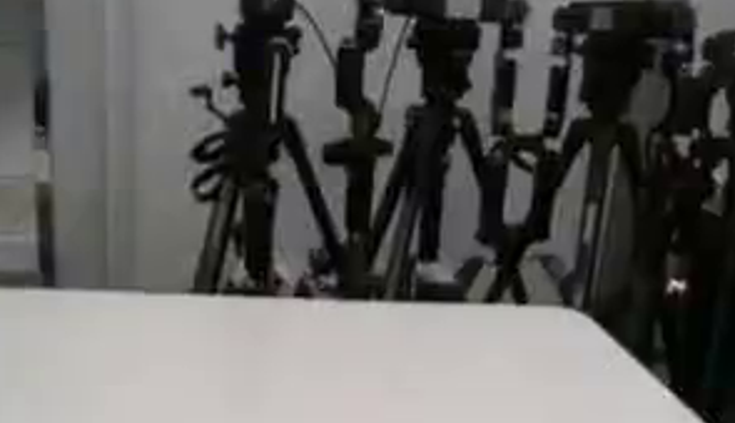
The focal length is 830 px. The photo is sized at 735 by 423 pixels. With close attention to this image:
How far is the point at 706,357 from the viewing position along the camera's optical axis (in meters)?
1.27

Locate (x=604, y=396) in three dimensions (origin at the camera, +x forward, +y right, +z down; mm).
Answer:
(512, 151, 118)

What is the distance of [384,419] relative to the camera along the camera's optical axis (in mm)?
461

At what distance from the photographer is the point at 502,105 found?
52.80 inches

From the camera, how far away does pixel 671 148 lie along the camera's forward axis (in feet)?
4.10

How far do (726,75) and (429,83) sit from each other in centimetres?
49.6

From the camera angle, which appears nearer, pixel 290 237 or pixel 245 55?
pixel 245 55

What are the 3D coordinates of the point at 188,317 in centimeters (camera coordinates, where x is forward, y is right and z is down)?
(60.8, -13.2, 7.9)

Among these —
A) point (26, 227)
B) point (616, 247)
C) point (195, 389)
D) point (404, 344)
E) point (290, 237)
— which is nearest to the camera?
point (195, 389)

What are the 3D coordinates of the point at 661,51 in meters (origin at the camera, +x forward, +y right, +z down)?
(1.135, 0.400, -0.215)

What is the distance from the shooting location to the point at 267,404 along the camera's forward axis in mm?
471

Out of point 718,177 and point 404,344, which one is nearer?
point 404,344

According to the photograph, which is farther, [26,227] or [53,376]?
[26,227]

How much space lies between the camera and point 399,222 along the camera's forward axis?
1.23m

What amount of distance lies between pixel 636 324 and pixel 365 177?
0.46 meters

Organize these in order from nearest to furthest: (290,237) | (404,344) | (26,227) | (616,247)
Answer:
(404,344) < (26,227) < (616,247) < (290,237)

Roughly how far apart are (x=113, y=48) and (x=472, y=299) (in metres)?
0.76

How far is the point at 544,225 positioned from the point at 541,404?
93.9 cm

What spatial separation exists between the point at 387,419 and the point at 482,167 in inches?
34.30

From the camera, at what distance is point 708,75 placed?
1252 millimetres

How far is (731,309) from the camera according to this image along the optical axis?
1292mm

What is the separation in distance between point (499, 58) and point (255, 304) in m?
0.81

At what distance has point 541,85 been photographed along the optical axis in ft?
5.49
